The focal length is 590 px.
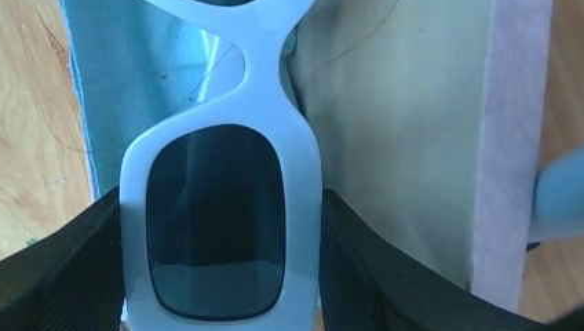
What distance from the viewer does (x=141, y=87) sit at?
13.7cm

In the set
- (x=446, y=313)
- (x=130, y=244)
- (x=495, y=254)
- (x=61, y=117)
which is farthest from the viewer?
(x=61, y=117)

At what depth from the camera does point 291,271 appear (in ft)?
0.438

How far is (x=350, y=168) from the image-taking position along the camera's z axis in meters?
0.142

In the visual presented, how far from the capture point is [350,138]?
14.0 cm

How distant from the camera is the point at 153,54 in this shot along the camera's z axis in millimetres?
135

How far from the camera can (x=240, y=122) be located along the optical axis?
12.3 cm

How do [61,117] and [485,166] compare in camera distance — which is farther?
[61,117]

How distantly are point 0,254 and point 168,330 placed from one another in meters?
0.104

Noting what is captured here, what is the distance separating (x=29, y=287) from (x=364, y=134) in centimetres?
7.9

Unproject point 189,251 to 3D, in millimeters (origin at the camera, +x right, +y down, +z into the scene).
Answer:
(-23, 19, 133)

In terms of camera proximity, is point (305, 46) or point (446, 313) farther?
point (305, 46)

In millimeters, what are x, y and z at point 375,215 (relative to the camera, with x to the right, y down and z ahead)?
(19, 11, 139)

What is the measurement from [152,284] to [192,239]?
13 mm

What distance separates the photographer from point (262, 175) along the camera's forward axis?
0.421ft

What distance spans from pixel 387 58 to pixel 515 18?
0.038 metres

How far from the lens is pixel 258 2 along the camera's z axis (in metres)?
0.115

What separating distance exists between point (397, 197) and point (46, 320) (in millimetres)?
75

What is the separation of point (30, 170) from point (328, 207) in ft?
0.363

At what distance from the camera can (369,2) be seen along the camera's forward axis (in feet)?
0.420

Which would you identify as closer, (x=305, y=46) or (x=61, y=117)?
(x=305, y=46)

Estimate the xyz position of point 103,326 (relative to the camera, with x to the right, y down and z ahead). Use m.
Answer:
(-0.036, 0.030, 0.111)

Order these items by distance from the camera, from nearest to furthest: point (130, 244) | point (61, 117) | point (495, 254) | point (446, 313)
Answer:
point (446, 313) < point (495, 254) < point (130, 244) < point (61, 117)
